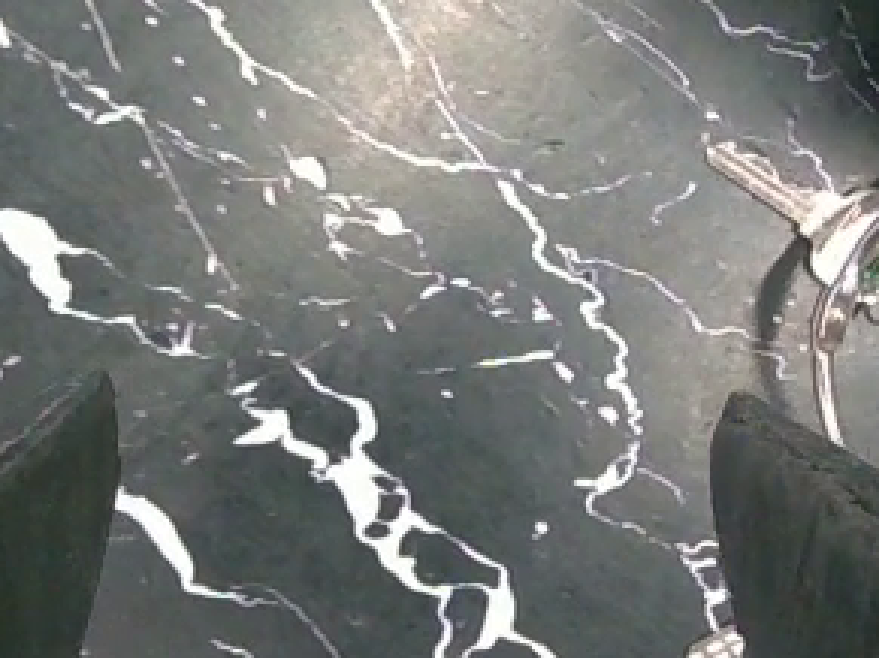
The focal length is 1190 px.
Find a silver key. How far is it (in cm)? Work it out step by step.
Position in the image: (829, 221)
Edge pixels: (723, 143), (858, 241)
Size in pixels = √((858 − 723)² + (241 − 143)²) = 167 px
Real size ≈ 3.9 cm
Distance = focal length × real size / size in pixels = 1190 × 3.9 / 167 = 27.8 cm
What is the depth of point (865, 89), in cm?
27.6
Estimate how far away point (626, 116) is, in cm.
27.8
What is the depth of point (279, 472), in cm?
28.4
